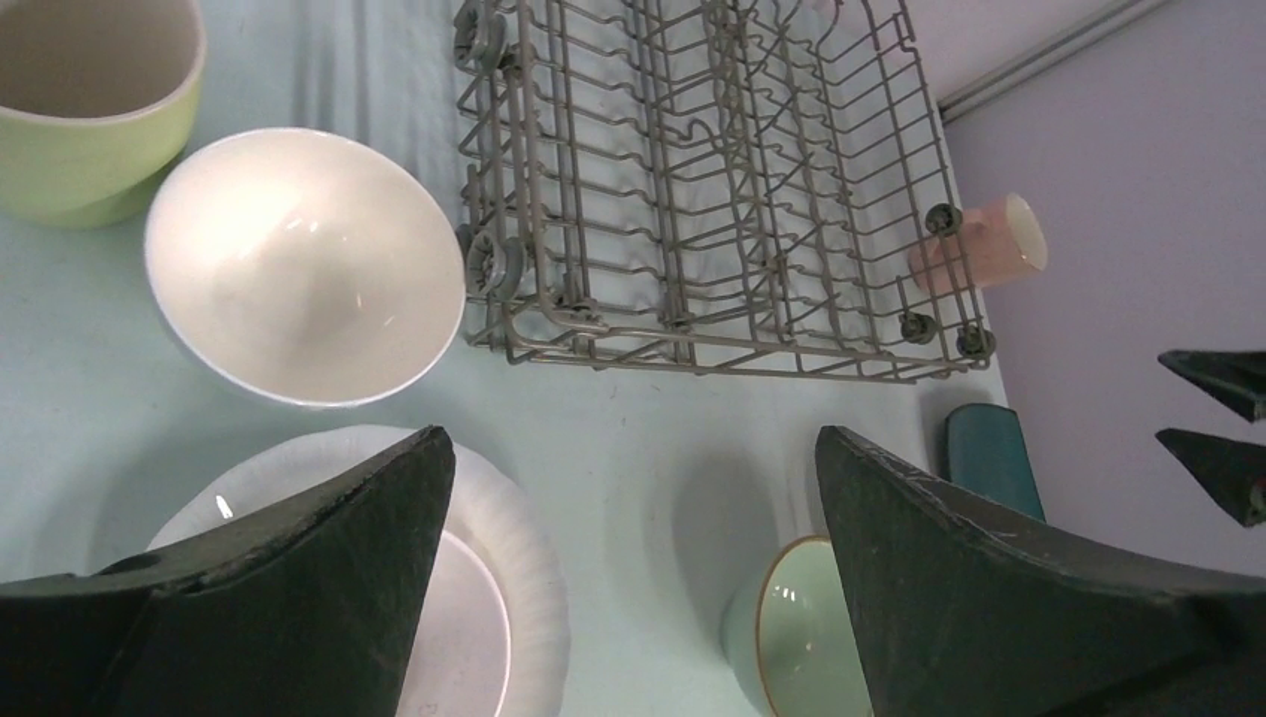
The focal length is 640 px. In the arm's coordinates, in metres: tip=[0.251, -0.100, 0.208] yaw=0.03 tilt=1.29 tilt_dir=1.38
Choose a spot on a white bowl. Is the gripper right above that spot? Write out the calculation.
White bowl: at (305, 254)
Where the gripper would land: (375, 512)
Offset right in the image ≈ -0.049 m
Offset up in the image ≈ 0.118 m
Image right, in the arm's axes = (cos(yaw), sin(yaw)) = (cos(0.03), sin(0.03)) = (1.000, 0.030)
Image up, in the arm's axes = (-sin(yaw), cos(yaw)) = (-0.030, 1.000)
Move = offset right × image right + offset up × image up = -0.049 × (1.000, 0.030) + 0.118 × (-0.030, 1.000) = (-0.053, 0.117) m
New position = tip + move = (0.251, -0.100) + (-0.053, 0.117) = (0.198, 0.017) m
Distance to move = √((-0.053)² + 0.117²) = 0.128 m
Lined up (within 0.02 m)? 0.128 ≥ 0.02, so no
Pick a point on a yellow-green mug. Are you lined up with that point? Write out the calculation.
Yellow-green mug: at (103, 60)
Where the gripper would land: (375, 512)
Offset right in the image ≈ -0.132 m
Offset up in the image ≈ 0.151 m
Image right, in the arm's axes = (cos(yaw), sin(yaw)) = (cos(0.03), sin(0.03)) = (1.000, 0.030)
Image up, in the arm's axes = (-sin(yaw), cos(yaw)) = (-0.030, 1.000)
Move = offset right × image right + offset up × image up = -0.132 × (1.000, 0.030) + 0.151 × (-0.030, 1.000) = (-0.137, 0.147) m
New position = tip + move = (0.251, -0.100) + (-0.137, 0.147) = (0.114, 0.047) m
Distance to move = √((-0.137)² + 0.147²) = 0.201 m
Lined up (within 0.02 m)? 0.201 ≥ 0.02, so no
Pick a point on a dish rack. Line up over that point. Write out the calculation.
Dish rack: at (705, 194)
Where the gripper would land: (375, 512)
Offset right in the image ≈ 0.222 m
Offset up in the image ≈ 0.260 m
Image right, in the arm's axes = (cos(yaw), sin(yaw)) = (cos(0.03), sin(0.03)) = (1.000, 0.030)
Image up, in the arm's axes = (-sin(yaw), cos(yaw)) = (-0.030, 1.000)
Move = offset right × image right + offset up × image up = 0.222 × (1.000, 0.030) + 0.260 × (-0.030, 1.000) = (0.214, 0.267) m
New position = tip + move = (0.251, -0.100) + (0.214, 0.267) = (0.465, 0.167) m
Distance to move = √(0.214² + 0.267²) = 0.342 m
Lined up already (within 0.02 m)? 0.342 ≥ 0.02, so no
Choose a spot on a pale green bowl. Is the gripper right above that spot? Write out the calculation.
Pale green bowl: at (789, 641)
Where the gripper would land: (375, 512)
Offset right in the image ≈ 0.270 m
Offset up in the image ≈ -0.069 m
Image right, in the arm's axes = (cos(yaw), sin(yaw)) = (cos(0.03), sin(0.03)) = (1.000, 0.030)
Image up, in the arm's axes = (-sin(yaw), cos(yaw)) = (-0.030, 1.000)
Move = offset right × image right + offset up × image up = 0.270 × (1.000, 0.030) + (-0.069) × (-0.030, 1.000) = (0.272, -0.061) m
New position = tip + move = (0.251, -0.100) + (0.272, -0.061) = (0.523, -0.161) m
Distance to move = √(0.272² + (-0.061)²) = 0.279 m
Lined up (within 0.02 m)? 0.279 ≥ 0.02, so no
